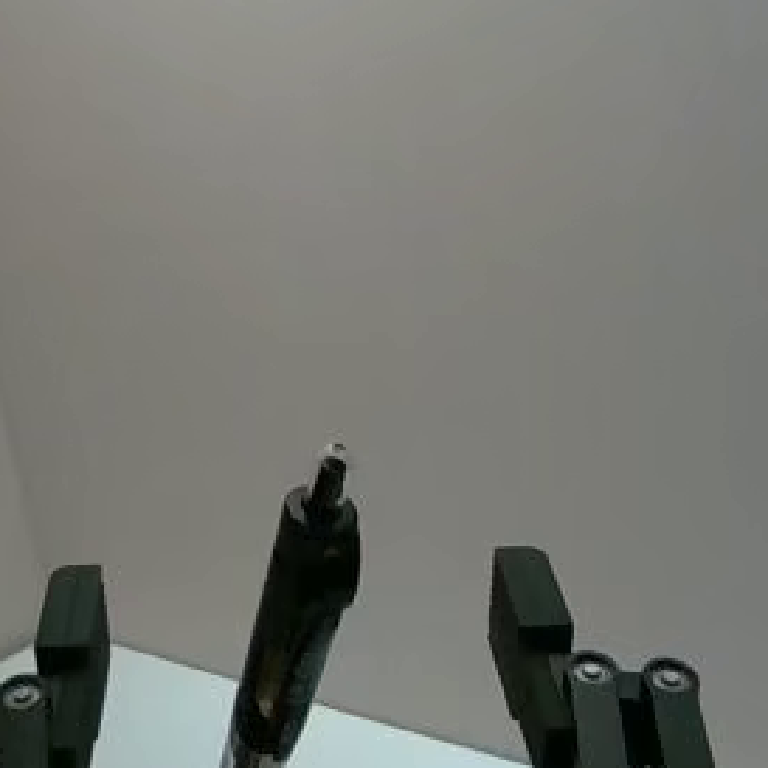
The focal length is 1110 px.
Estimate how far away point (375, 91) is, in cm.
61.5
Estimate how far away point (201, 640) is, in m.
0.854
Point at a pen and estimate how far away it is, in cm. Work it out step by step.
Location: (293, 648)
Edges: (250, 633), (326, 652)
Apparent span = sqrt((326 - 250)^2 + (652 - 633)^2) = 78 px
Physical span ≈ 1.2 cm
Depth = focal length * physical span / apparent span = 1110 * 1.2 / 78 = 17.1 cm
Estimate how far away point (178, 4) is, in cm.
70.3
